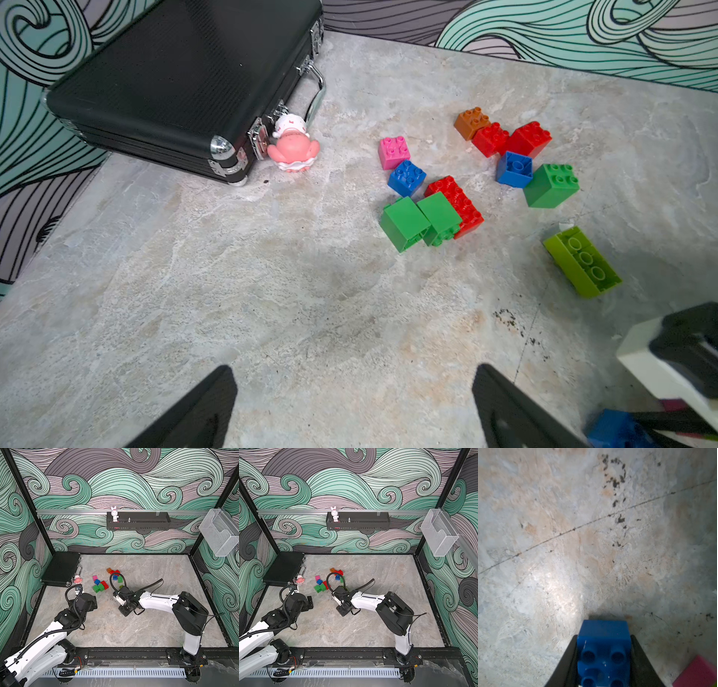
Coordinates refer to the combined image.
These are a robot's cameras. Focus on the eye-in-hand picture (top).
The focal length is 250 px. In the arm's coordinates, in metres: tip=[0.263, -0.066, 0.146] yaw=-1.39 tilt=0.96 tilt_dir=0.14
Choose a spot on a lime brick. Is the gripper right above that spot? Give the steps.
Lime brick: at (582, 261)
Going straight down, the gripper lands at: (344, 371)
Gap right in the image ≈ 0.240 m
Gap up in the image ≈ 0.091 m
Image right, in the arm's axes = (cos(yaw), sin(yaw)) = (cos(-1.39), sin(-1.39)) = (0.180, -0.984)
Image up, in the arm's axes = (-sin(yaw), cos(yaw)) = (0.984, 0.180)
Move = gap right · image right + gap up · image up = 0.240 · (0.180, -0.984) + 0.091 · (0.984, 0.180) = (0.133, -0.220) m
Target = tip + move = (0.263, -0.066) + (0.133, -0.220) = (0.396, -0.286) m
Distance to move = √(0.133² + (-0.220)²) = 0.257 m
Lined up (within 0.02 m)? 0.257 ≥ 0.02, so no
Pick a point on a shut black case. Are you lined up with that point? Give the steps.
Shut black case: at (174, 77)
Going straight down, the gripper lands at: (344, 371)
Gap right in the image ≈ -0.194 m
Gap up in the image ≈ 0.269 m
Image right, in the arm's axes = (cos(yaw), sin(yaw)) = (cos(-1.39), sin(-1.39)) = (0.180, -0.984)
Image up, in the arm's axes = (-sin(yaw), cos(yaw)) = (0.984, 0.180)
Move = gap right · image right + gap up · image up = -0.194 · (0.180, -0.984) + 0.269 · (0.984, 0.180) = (0.230, 0.239) m
Target = tip + move = (0.263, -0.066) + (0.230, 0.239) = (0.493, 0.173) m
Distance to move = √(0.230² + 0.239²) = 0.332 m
Lined up (within 0.02 m)? 0.332 ≥ 0.02, so no
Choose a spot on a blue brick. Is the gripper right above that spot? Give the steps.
Blue brick: at (618, 428)
Going straight down, the gripper lands at: (344, 371)
Gap right in the image ≈ 0.216 m
Gap up in the image ≈ -0.038 m
Image right, in the arm's axes = (cos(yaw), sin(yaw)) = (cos(-1.39), sin(-1.39)) = (0.180, -0.984)
Image up, in the arm's axes = (-sin(yaw), cos(yaw)) = (0.984, 0.180)
Move = gap right · image right + gap up · image up = 0.216 · (0.180, -0.984) + (-0.038) · (0.984, 0.180) = (0.001, -0.219) m
Target = tip + move = (0.263, -0.066) + (0.001, -0.219) = (0.264, -0.285) m
Distance to move = √(0.001² + (-0.219)²) = 0.219 m
Lined up (within 0.02 m)? 0.219 ≥ 0.02, so no
